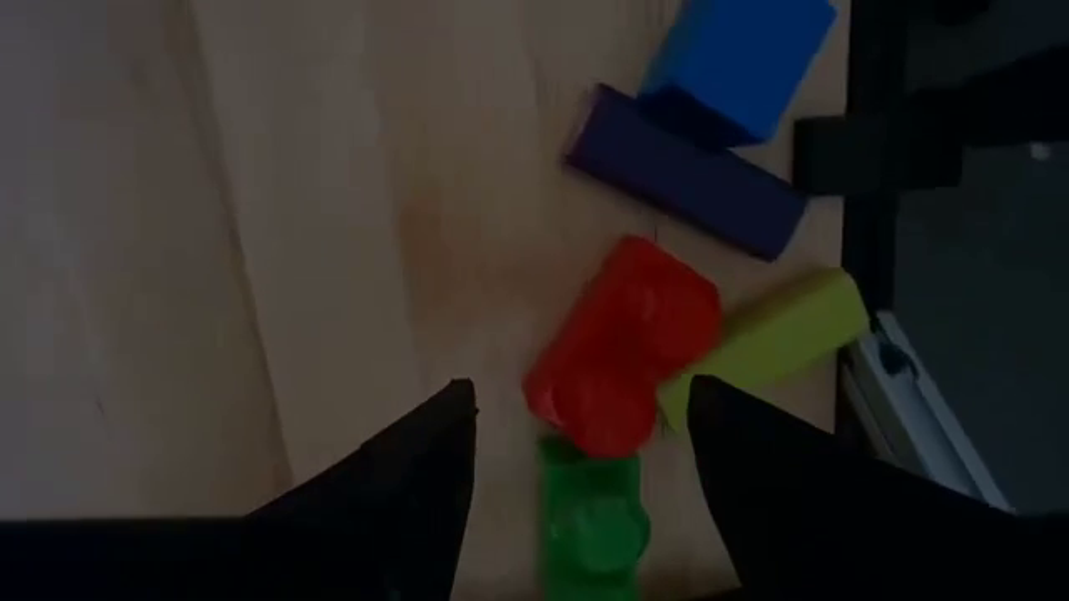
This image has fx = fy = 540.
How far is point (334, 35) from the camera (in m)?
0.152
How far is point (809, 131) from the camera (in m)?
0.174
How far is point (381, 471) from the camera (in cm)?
6.5
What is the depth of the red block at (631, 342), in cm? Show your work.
Real span ≈ 6.0 cm
Opposite edges: (567, 433), (686, 266)
Apparent span = √((686 - 567)² + (433 - 266)²) = 205 px
Depth = focal length · real span / apparent span = 540 · 6.0 / 205 = 15.8 cm
